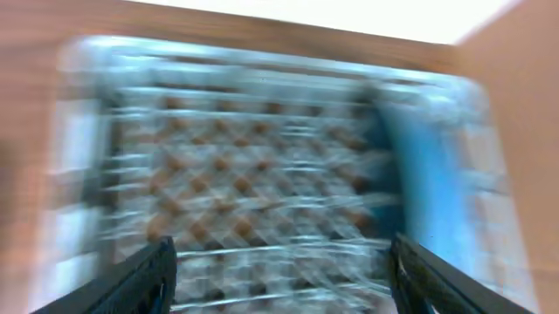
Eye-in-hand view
The camera sees the spot at 527,167 at a depth of 16 inches.
The camera sees the spot at 44,44 at a depth of 14 inches.
The camera sees the spot at 56,131 at a depth of 13 inches.
The camera sees the spot at 77,153 at a depth of 10 inches.
The camera sees the spot at 430,207 at a depth of 15 inches.
The camera sees the spot at 91,126 at a depth of 10 inches.
